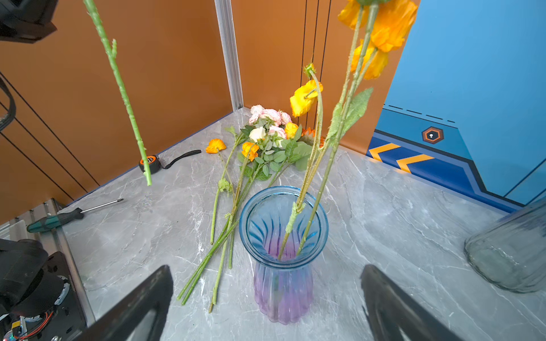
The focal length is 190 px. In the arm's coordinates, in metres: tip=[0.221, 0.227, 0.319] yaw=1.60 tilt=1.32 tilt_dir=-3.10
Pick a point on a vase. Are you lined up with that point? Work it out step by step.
Vase: pixel (291, 304)
Spot straight below the gripper: below the image
Error right in the image ≈ 0.026 m
Error up in the image ≈ 0.048 m
Image right, in the arm's axes = (cos(yaw), sin(yaw)) = (cos(1.60), sin(1.60)) = (-0.029, 1.000)
Image up, in the arm's axes = (-sin(yaw), cos(yaw)) = (-1.000, -0.029)
Move = error right × image right + error up × image up = 0.026 × (-0.029, 1.000) + 0.048 × (-1.000, -0.029) = (-0.049, 0.025) m
New position = tip + move = (0.221, 0.227) + (-0.049, 0.025) = (0.172, 0.252) m
Distance to move = √((-0.049)² + 0.025²) = 0.055 m
Lined up (within 0.02 m)? 0.055 ≥ 0.02, so no
